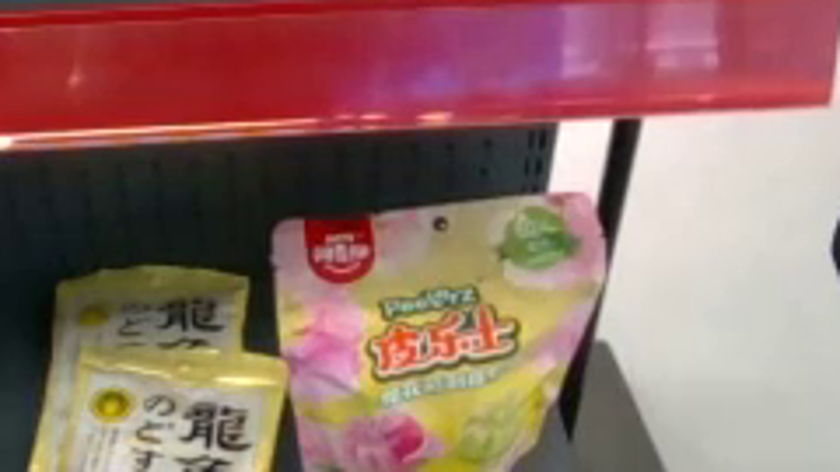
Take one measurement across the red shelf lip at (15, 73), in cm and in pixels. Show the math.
Physical span ≈ 3.9 cm
Opposite edges: (12, 13), (19, 149)
Span in pixels = √((19 - 12)² + (149 - 13)²) = 136 px
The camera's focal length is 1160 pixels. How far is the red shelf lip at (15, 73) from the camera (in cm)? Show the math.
Depth = focal length · physical span / span in pixels = 1160 · 3.9 / 136 = 33.3 cm
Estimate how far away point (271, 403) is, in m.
0.725
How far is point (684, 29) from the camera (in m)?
0.334
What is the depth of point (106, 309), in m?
0.784
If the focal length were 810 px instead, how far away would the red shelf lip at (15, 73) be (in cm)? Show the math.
Depth = focal length · physical span / span in pixels = 810 · 3.9 / 136 = 23.2 cm
